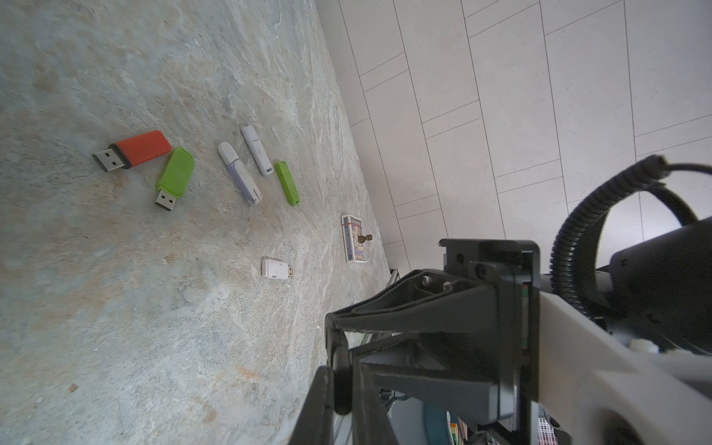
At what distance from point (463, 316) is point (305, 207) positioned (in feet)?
0.933

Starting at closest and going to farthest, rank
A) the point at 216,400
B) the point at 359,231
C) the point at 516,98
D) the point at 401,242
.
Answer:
the point at 216,400
the point at 359,231
the point at 516,98
the point at 401,242

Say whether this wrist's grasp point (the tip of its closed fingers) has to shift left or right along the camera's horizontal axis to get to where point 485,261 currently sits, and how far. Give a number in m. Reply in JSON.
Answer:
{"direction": "right", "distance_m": 0.076}

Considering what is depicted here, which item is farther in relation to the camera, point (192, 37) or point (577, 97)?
point (577, 97)

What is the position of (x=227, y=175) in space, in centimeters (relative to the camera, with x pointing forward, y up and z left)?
(25.5, 5.5, 12.2)

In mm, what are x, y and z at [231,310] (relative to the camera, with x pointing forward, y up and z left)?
(230, -67, 105)

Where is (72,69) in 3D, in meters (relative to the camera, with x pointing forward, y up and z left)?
(0.160, 0.099, 0.176)

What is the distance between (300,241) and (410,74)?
1.624 ft

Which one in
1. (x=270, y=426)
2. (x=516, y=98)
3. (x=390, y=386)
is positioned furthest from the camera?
(x=516, y=98)

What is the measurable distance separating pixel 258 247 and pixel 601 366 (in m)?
0.266

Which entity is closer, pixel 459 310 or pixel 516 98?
pixel 459 310

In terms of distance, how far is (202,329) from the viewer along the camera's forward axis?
202 mm

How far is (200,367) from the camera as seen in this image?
0.640 feet

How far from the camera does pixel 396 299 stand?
0.530 feet

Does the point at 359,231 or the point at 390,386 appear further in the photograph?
the point at 359,231

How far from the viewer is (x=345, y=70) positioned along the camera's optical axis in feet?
2.080

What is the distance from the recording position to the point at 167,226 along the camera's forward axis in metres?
0.194

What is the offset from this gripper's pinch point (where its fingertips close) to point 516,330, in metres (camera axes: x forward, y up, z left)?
(0.032, 0.004, -0.087)

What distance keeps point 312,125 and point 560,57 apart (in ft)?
1.710

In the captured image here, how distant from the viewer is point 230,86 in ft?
0.930

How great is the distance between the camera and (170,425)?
0.558 ft

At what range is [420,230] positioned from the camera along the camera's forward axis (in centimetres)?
69.1

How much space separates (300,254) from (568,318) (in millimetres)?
281

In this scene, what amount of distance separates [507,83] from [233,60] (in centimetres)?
55.6

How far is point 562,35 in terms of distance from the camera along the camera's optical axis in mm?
494

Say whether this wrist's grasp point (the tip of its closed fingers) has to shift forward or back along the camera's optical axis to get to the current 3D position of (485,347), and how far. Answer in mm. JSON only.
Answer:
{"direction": "forward", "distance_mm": 35}

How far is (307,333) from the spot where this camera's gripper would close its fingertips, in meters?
0.239
